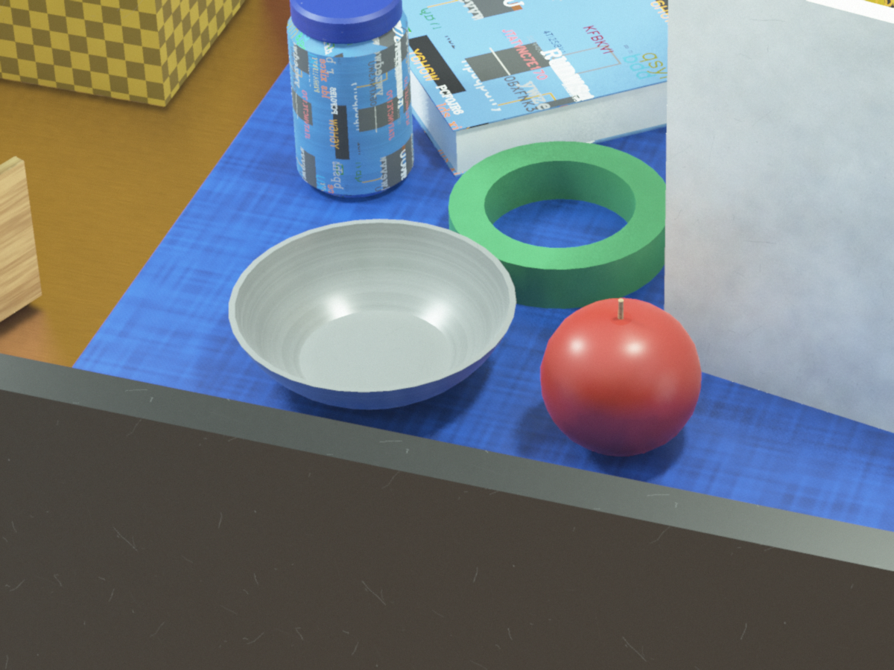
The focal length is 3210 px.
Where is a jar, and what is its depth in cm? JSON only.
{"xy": [351, 94], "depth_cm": 161.2}
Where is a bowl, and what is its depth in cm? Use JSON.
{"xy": [372, 312], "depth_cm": 157.2}
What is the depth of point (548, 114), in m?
1.67
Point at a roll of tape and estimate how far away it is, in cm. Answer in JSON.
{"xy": [566, 180], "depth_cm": 164.3}
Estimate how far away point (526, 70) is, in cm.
169.5
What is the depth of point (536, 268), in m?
1.56
